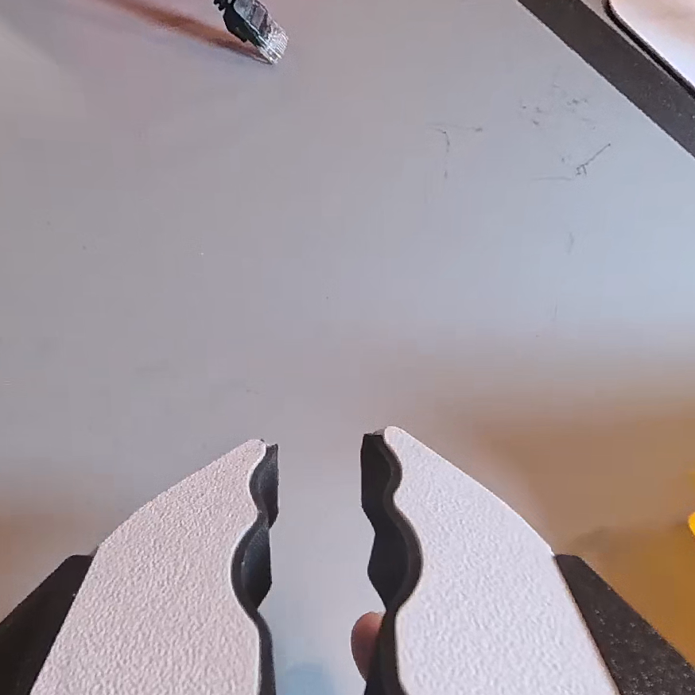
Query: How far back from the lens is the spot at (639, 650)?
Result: Approximately 2.9 in
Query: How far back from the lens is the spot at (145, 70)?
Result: Approximately 11.4 in
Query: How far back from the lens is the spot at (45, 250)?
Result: Approximately 8.6 in
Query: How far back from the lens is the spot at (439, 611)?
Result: Approximately 3.1 in
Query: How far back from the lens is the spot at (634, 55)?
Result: Approximately 16.4 in
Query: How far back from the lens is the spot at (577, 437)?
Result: Approximately 8.9 in
